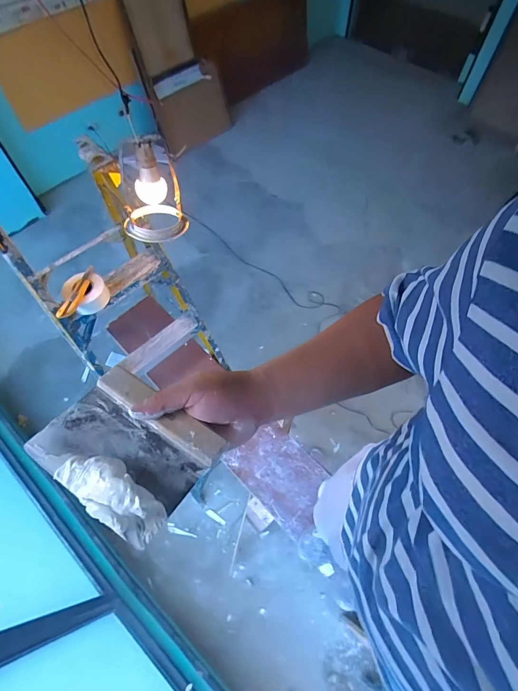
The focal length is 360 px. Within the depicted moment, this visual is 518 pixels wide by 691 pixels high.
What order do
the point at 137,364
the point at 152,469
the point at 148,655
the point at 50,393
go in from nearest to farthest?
the point at 152,469
the point at 137,364
the point at 148,655
the point at 50,393

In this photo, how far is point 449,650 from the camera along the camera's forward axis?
0.813ft

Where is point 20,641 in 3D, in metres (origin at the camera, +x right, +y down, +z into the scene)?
(-0.692, 0.861, 1.044)

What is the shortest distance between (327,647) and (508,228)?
2.138 meters

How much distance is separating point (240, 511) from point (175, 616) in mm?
552

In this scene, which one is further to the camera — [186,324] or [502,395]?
[186,324]

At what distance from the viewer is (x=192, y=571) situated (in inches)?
71.48

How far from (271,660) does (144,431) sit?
6.395ft

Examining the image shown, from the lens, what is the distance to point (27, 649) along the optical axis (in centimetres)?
105.9

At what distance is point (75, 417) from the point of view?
0.347 meters

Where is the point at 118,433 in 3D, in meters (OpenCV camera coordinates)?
(-0.134, 0.083, 0.342)

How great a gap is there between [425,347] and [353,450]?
1846mm

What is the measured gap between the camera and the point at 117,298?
1.042m

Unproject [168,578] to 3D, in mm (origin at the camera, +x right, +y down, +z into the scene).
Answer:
(-449, 1159, 1791)

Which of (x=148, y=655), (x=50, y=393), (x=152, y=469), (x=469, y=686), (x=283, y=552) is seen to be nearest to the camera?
(x=469, y=686)

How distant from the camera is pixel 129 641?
61.13 inches

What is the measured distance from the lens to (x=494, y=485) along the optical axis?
0.201 m

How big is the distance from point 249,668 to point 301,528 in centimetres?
100.9

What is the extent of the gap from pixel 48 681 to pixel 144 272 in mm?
1557

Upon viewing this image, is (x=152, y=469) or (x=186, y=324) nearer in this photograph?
(x=152, y=469)

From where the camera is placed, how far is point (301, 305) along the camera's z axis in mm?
2573

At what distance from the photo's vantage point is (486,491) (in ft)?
0.669

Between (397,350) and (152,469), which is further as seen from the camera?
(397,350)
